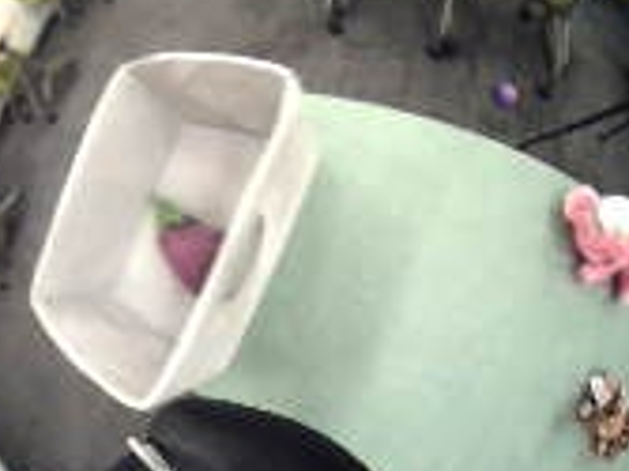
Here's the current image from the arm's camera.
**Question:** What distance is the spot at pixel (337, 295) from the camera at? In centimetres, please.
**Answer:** 38.2 centimetres

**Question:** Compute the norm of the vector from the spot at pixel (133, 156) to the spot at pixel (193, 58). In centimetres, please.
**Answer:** 17.5 centimetres

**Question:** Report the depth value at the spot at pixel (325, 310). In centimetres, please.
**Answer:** 38.0 centimetres

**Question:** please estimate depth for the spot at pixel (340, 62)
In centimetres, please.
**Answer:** 124.9 centimetres

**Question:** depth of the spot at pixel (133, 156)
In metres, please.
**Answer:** 0.353 metres

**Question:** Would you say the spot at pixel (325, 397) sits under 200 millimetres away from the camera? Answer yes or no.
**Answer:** no

